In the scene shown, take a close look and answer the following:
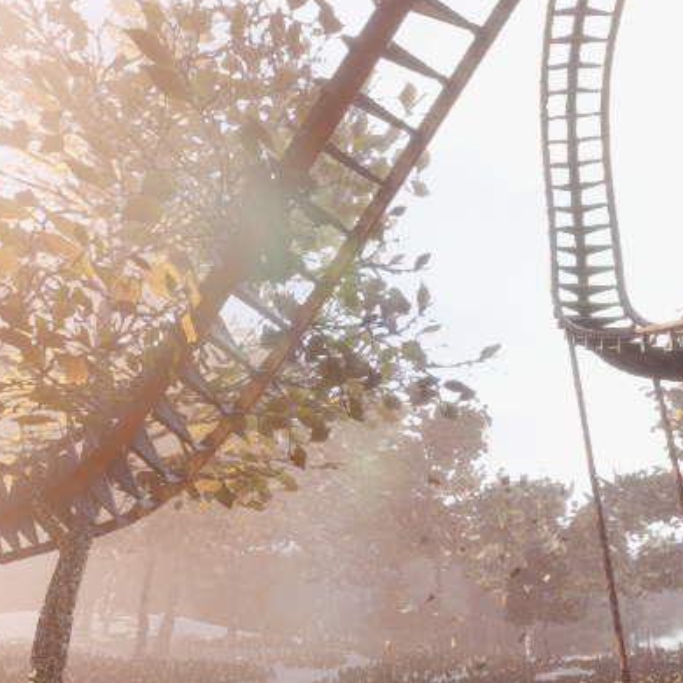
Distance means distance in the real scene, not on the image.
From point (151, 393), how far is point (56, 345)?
1.56m

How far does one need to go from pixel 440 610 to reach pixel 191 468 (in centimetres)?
5862

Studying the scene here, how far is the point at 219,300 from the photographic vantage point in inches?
365

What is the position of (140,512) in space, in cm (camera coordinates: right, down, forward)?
(-385, 335, 1197)

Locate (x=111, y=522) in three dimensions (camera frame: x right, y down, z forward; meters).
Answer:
(-4.71, 3.78, 12.82)

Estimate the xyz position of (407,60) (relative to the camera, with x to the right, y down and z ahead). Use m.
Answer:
(1.03, -4.29, 8.30)

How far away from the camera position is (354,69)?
826 centimetres

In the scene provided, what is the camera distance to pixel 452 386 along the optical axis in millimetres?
16312

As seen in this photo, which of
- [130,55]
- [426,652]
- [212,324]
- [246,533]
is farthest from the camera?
[246,533]

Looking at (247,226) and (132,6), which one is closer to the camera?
(247,226)

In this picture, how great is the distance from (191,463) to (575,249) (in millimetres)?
14317

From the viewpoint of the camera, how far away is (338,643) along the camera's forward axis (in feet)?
253

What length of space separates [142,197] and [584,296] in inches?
555

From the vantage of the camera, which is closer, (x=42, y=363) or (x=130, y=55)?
(x=42, y=363)

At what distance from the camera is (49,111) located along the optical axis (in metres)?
9.74

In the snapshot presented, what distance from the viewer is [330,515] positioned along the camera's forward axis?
269 feet

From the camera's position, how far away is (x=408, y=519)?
187 feet

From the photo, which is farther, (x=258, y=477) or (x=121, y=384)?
(x=258, y=477)

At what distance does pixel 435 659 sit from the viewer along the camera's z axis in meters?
52.7

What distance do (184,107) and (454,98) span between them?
4661 millimetres

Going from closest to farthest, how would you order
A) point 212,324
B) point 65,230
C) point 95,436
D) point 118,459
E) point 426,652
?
point 65,230, point 212,324, point 118,459, point 95,436, point 426,652

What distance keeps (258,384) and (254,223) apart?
108 inches

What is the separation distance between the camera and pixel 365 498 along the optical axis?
73975 mm
